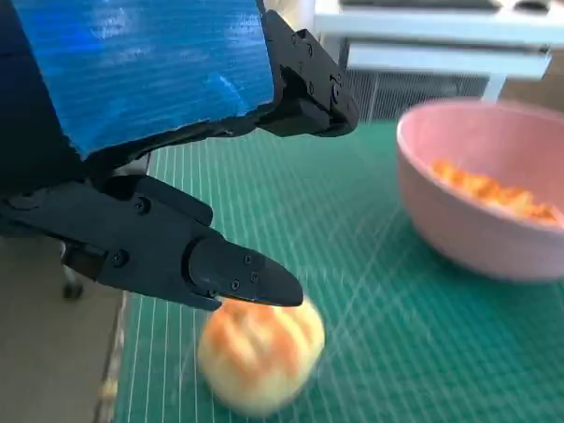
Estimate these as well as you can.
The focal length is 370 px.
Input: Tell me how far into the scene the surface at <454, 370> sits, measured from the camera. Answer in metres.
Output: 0.238 metres
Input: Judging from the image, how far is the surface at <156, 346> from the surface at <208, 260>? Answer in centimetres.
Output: 17.4 centimetres
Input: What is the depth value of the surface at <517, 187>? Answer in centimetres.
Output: 35.5 centimetres
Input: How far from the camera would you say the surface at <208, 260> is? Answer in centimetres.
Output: 9.7 centimetres
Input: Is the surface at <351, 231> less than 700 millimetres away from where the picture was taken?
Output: yes
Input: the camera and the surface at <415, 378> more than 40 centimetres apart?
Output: no
